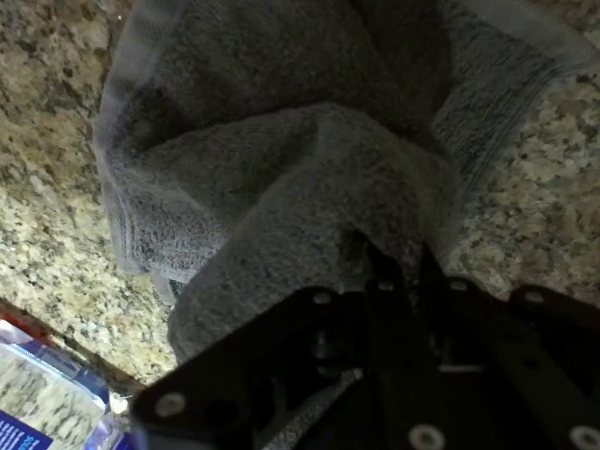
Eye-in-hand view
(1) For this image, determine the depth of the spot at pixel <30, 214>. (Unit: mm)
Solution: Roughly 303 mm from the viewpoint.
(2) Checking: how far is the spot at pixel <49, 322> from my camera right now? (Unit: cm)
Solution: 34.0 cm, roughly.
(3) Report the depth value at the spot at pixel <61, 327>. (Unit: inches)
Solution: Maybe 13.4 in.
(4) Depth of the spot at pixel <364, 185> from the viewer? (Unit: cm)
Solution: Around 15.1 cm.
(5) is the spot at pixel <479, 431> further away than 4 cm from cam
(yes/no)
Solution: Yes
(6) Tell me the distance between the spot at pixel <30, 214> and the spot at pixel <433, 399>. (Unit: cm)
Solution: Around 30.2 cm.
